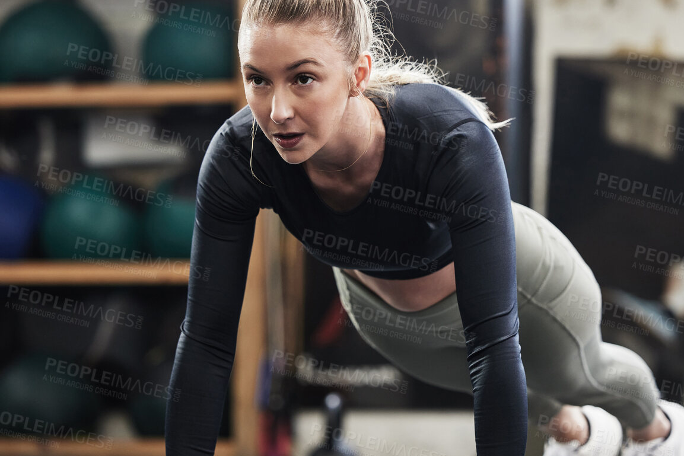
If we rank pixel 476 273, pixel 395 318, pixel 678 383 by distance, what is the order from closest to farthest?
1. pixel 476 273
2. pixel 395 318
3. pixel 678 383

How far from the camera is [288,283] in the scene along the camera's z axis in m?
7.61

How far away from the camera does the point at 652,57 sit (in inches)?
293

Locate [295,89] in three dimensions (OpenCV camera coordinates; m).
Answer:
(-0.06, -0.18, 2.68)

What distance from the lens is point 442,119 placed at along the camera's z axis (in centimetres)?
293

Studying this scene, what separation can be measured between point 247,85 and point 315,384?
192 inches

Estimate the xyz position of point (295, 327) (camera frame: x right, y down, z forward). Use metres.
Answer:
(-0.18, 0.38, 7.64)

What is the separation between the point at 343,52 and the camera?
276 cm

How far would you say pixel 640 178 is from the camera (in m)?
7.31

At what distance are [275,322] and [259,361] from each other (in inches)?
6.1

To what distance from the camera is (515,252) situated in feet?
10.1

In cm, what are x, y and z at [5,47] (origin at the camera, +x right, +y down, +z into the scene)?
(-127, -68, 758)

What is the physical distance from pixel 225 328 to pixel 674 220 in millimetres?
4414

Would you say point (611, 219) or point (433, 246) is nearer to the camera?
point (433, 246)

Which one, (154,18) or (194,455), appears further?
(154,18)

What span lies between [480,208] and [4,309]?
555cm

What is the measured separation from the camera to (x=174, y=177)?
7310 millimetres

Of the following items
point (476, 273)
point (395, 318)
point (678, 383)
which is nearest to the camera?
point (476, 273)

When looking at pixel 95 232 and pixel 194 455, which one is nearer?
pixel 194 455

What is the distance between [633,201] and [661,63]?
0.54 meters

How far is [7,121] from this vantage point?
8.25 metres

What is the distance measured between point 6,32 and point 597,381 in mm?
4369

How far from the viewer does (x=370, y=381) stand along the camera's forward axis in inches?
297
